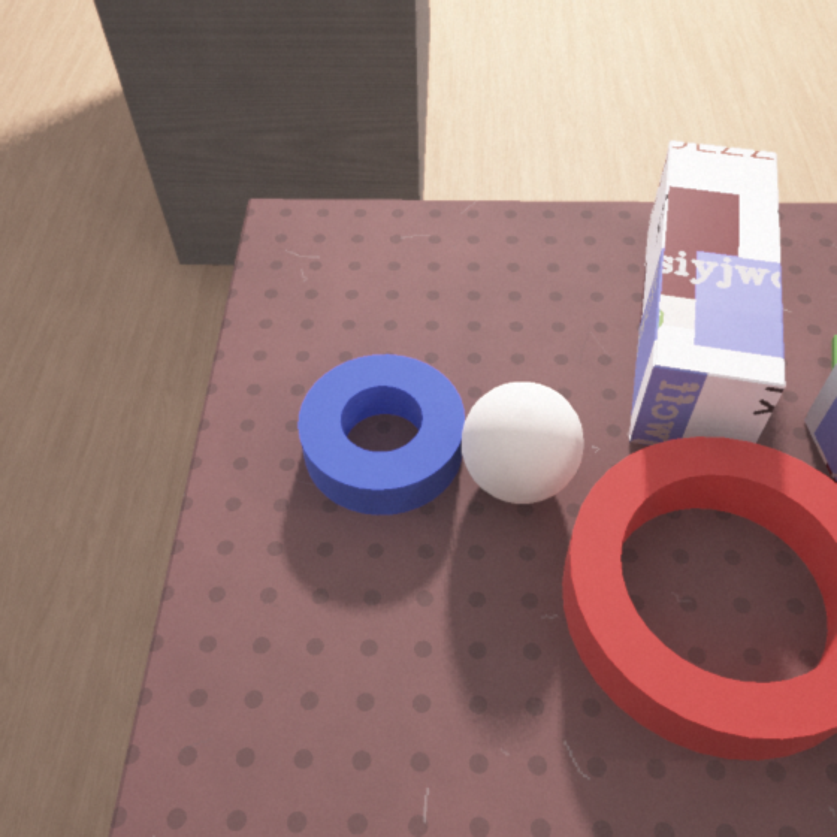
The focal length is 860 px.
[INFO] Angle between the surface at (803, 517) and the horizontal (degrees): 89
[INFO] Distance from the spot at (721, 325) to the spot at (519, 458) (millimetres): 93
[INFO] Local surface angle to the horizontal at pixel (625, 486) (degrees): 0
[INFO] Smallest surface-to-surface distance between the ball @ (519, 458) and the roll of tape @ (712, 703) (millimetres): 9
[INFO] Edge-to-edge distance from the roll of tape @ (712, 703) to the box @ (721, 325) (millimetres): 8
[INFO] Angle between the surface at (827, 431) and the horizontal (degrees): 90
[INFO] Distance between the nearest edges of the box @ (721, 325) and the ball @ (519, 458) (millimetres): 26
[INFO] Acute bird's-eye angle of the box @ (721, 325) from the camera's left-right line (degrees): 78
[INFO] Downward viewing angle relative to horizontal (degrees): 54
